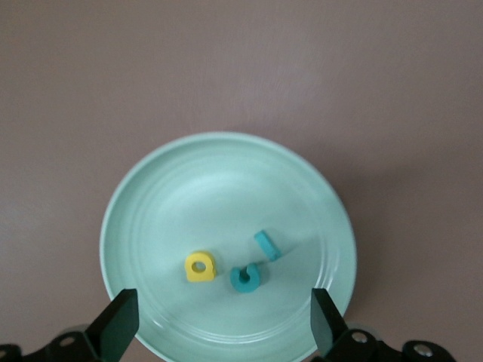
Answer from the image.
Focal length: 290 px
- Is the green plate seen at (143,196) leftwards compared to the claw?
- yes
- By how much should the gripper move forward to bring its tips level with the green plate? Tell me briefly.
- 0.076 m in the pointing direction.
